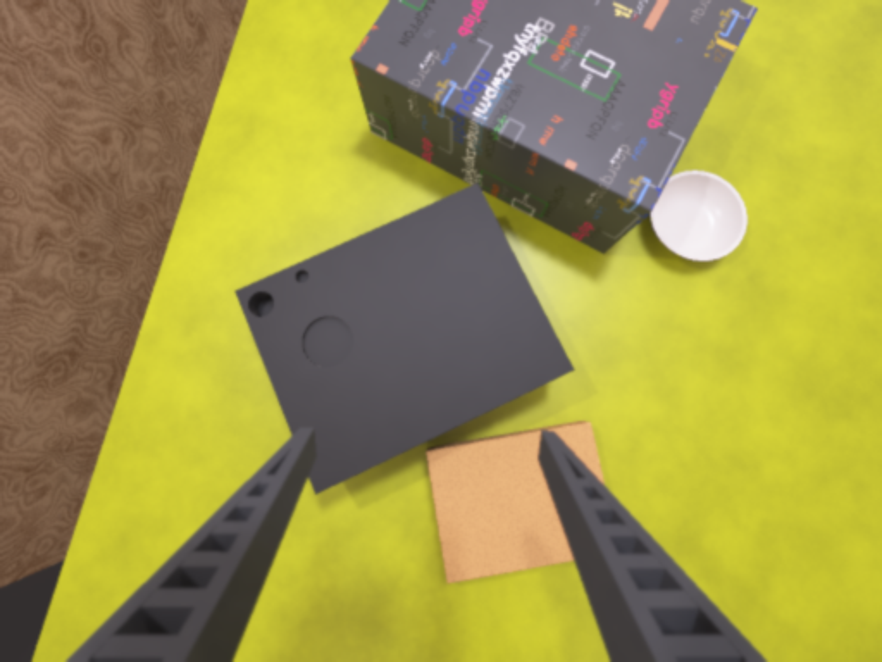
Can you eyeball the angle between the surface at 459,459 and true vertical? 90°.
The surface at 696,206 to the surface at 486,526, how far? 35 cm.
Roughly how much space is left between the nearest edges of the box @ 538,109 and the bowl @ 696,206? 1 cm.
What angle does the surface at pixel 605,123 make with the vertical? 90°.
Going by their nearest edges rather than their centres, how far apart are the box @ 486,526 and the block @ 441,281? 1 cm.
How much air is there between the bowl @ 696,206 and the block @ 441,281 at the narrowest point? 14 cm.
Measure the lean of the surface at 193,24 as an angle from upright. 0°.
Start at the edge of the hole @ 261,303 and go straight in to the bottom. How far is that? 2 cm.
